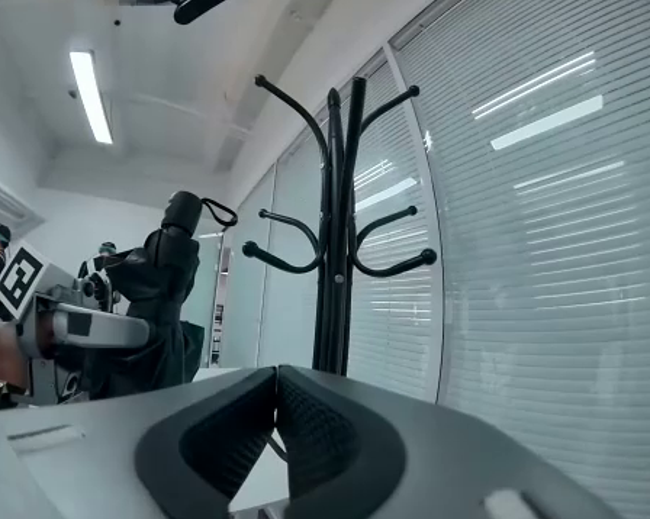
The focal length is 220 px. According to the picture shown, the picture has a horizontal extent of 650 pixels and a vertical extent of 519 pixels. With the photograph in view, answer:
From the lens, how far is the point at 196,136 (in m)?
3.165

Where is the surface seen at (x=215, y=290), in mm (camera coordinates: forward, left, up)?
(3715, 2023, -588)

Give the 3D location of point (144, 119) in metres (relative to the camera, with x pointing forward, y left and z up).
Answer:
(2.500, 2.872, 2.388)

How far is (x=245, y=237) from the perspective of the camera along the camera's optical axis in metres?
2.700

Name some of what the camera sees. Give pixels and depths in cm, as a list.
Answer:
- umbrella (160, 289): 20.6 cm
- rack (337, 231): 42.7 cm

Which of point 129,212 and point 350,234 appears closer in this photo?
point 350,234

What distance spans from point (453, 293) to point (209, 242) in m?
4.134

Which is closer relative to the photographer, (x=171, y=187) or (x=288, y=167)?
(x=288, y=167)

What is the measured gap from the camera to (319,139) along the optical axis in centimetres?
49.5

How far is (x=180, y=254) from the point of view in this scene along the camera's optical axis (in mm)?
229

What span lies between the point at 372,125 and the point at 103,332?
1.345 meters

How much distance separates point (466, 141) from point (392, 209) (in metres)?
0.398

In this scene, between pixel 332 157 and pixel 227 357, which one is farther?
pixel 227 357

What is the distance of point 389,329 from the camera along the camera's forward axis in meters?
0.878

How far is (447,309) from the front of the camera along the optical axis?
706mm

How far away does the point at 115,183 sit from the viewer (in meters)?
2.929

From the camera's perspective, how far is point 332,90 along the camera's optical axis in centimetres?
55.8

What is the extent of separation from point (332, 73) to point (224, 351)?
3.551 m
